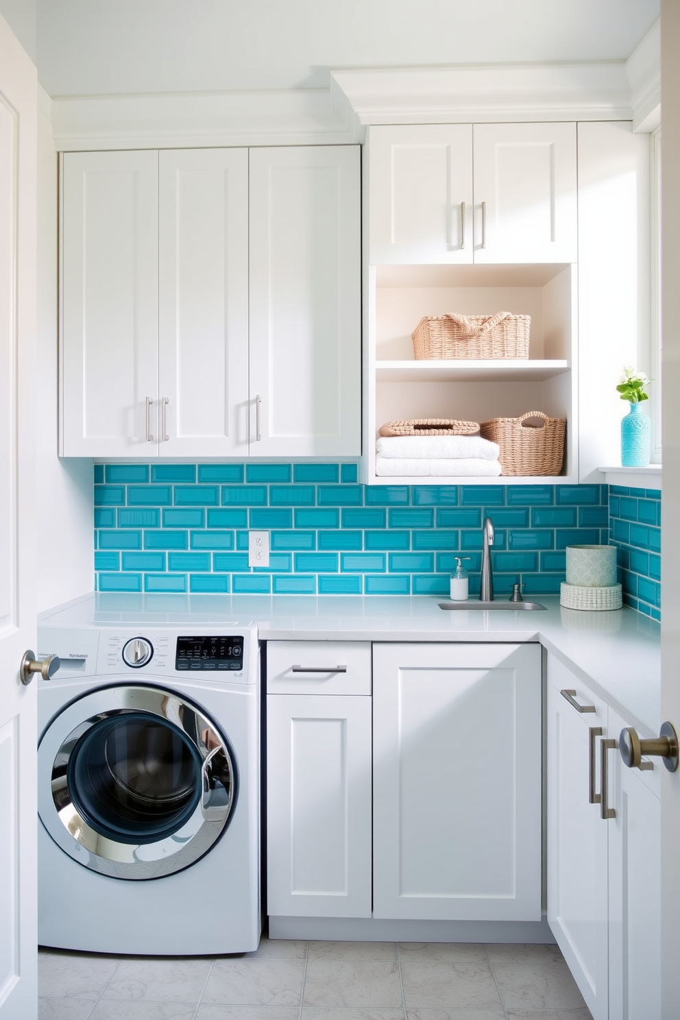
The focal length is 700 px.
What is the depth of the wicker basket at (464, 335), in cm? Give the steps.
Edge pixels: (411, 336), (529, 335)
Physical span ≈ 36.4 cm
Apparent span = √((529 − 411)² + (336 − 335)²) = 118 px
Distance = focal length × physical span / apparent span = 700 × 36.4 / 118 = 215.9 cm
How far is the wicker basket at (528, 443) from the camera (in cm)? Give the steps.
Edge pixels: (480, 434), (565, 434)
Physical span ≈ 26.4 cm
Apparent span = 565 − 480 = 85 px
Distance = focal length × physical span / apparent span = 700 × 26.4 / 85 = 217.4 cm
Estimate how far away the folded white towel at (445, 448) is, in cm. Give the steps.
Edge pixels: (376, 445), (500, 448)
Physical span ≈ 38.0 cm
Apparent span = √((500 − 376)² + (448 − 445)²) = 124 px
Distance = focal length × physical span / apparent span = 700 × 38.0 / 124 = 214.5 cm
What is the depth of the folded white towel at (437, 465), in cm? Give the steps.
Edge pixels: (375, 466), (501, 468)
Physical span ≈ 38.4 cm
Apparent span = √((501 − 375)² + (468 − 466)²) = 126 px
Distance = focal length × physical span / apparent span = 700 × 38.4 / 126 = 213.3 cm
